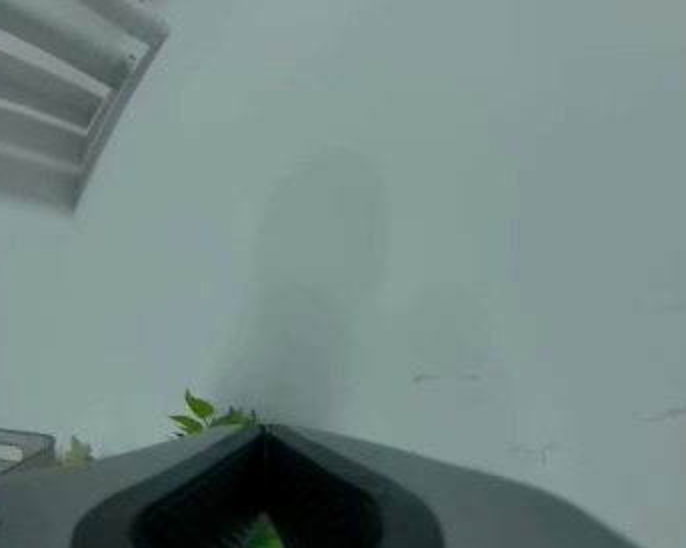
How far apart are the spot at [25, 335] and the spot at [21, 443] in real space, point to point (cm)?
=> 58.1 centimeters.
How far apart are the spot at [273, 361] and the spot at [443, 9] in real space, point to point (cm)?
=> 59.3 centimeters.
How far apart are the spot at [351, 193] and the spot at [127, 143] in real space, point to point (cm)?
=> 71.7 centimeters.
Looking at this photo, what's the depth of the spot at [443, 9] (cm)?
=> 38.7 centimeters.
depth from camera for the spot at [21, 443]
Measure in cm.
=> 25.7 centimeters.
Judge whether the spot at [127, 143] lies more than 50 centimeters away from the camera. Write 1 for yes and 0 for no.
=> 1
